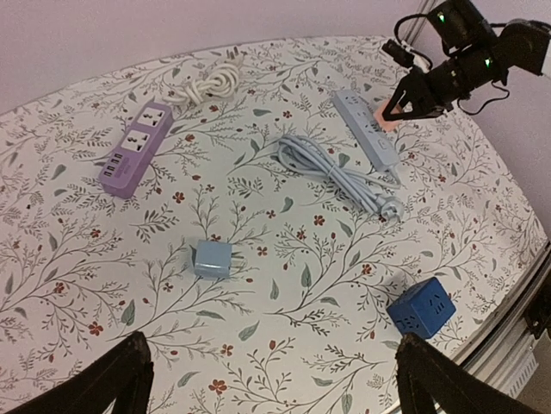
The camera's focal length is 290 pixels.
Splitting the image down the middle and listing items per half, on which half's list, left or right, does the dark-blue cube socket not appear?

left

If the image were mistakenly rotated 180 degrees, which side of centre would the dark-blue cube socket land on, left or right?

left

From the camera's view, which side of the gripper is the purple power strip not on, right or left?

right

